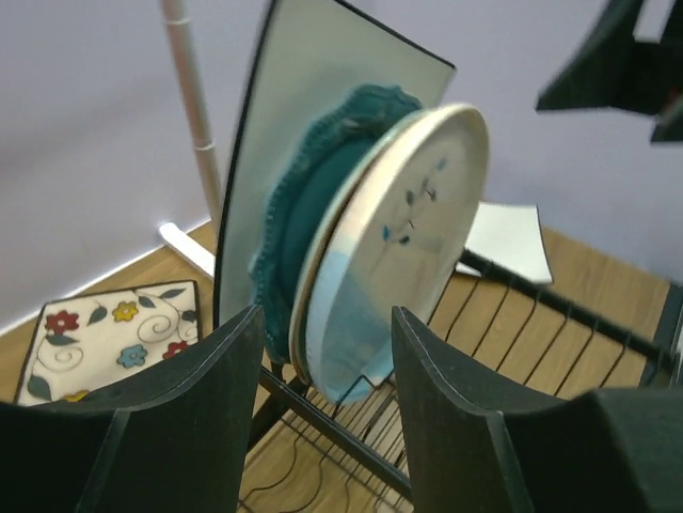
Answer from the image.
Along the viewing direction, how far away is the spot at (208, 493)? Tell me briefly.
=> Looking through the camera, the spot at (208, 493) is about 8.6 cm away.
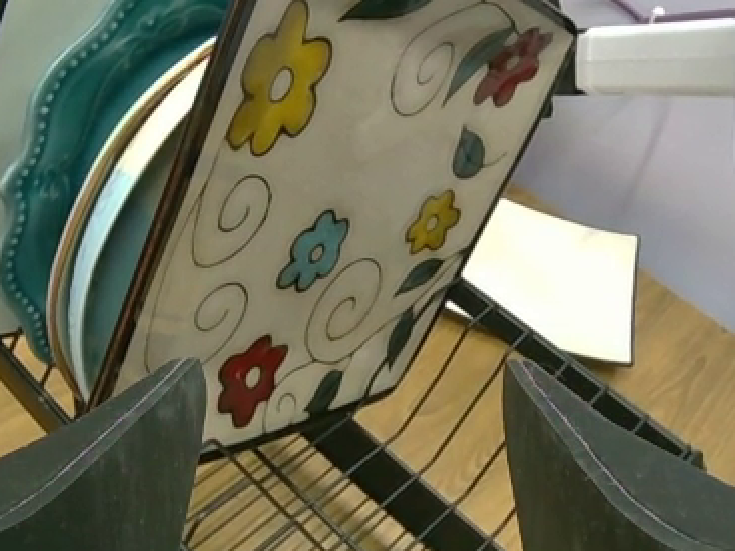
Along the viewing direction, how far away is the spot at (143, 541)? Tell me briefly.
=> Looking through the camera, the spot at (143, 541) is about 11.3 cm away.
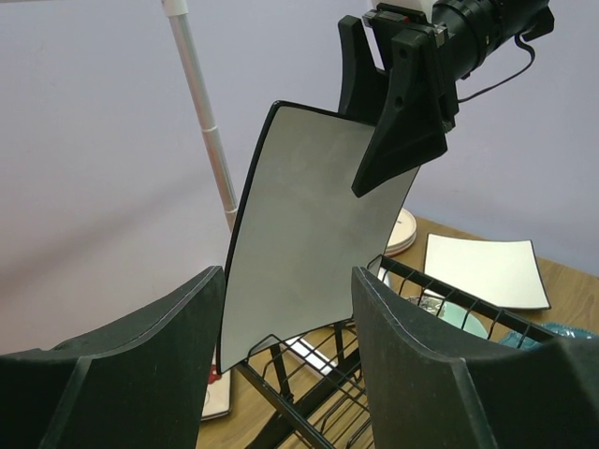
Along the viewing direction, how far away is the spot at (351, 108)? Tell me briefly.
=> Looking through the camera, the spot at (351, 108) is about 30.1 cm away.
